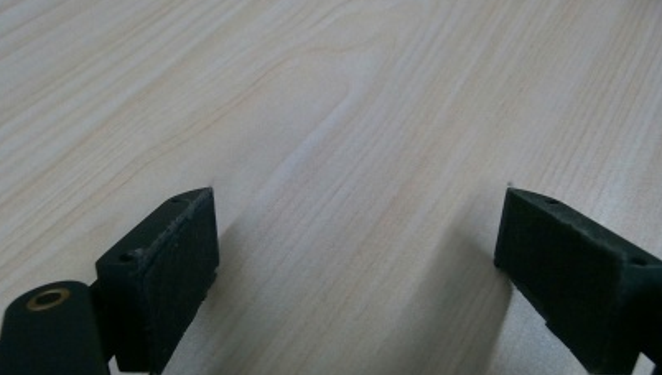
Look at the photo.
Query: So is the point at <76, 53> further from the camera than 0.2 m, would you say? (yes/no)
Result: no
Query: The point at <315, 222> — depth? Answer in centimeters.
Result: 10.8 cm
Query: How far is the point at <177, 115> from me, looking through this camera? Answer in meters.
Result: 0.123 m
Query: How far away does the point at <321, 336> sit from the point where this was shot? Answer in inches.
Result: 3.8 in
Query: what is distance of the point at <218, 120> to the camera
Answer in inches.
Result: 4.8 in
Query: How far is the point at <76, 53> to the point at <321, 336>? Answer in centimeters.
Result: 13.7 cm
